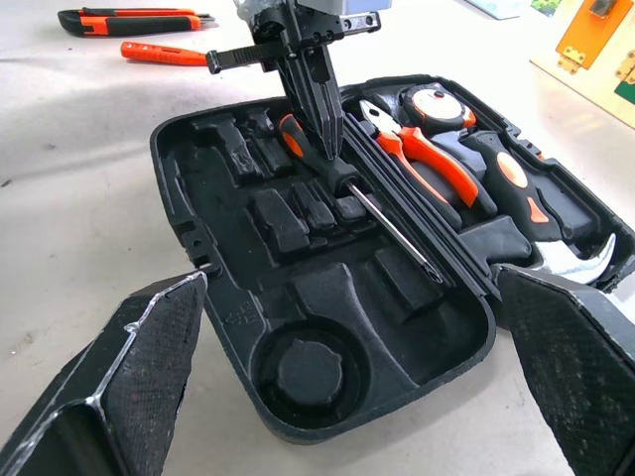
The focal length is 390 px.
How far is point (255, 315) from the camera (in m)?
0.20
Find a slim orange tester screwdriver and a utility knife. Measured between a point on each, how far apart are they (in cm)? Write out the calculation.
Slim orange tester screwdriver: at (163, 54), depth: about 36.2 cm
Utility knife: at (129, 20), depth: about 39.3 cm
Gap in the image plane: about 6.8 cm
Depth gap = 39.3 - 36.2 = 3.1 cm
Total distance = sqrt(gap in the image plane^2 + depth gap^2) = sqrt(6.8^2 + 3.1^2) = 7.5 cm
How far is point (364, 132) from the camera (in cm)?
28.7
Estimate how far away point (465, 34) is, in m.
0.49
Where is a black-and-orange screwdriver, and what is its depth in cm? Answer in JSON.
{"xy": [393, 228], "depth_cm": 24.2}
